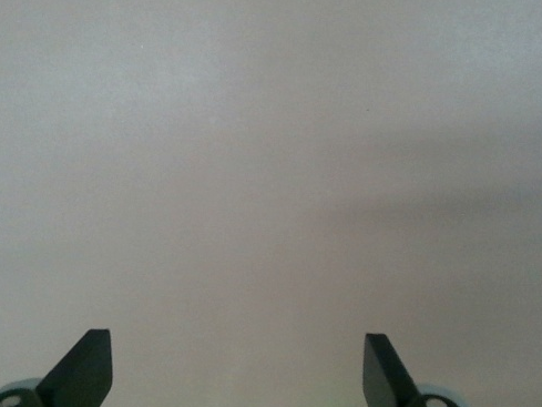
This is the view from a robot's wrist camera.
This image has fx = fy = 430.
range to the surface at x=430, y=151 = 597 mm
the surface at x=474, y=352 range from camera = 661 mm
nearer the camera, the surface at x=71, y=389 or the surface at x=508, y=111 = The surface at x=71, y=389
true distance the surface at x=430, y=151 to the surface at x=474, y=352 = 319 mm
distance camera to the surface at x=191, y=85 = 588 mm
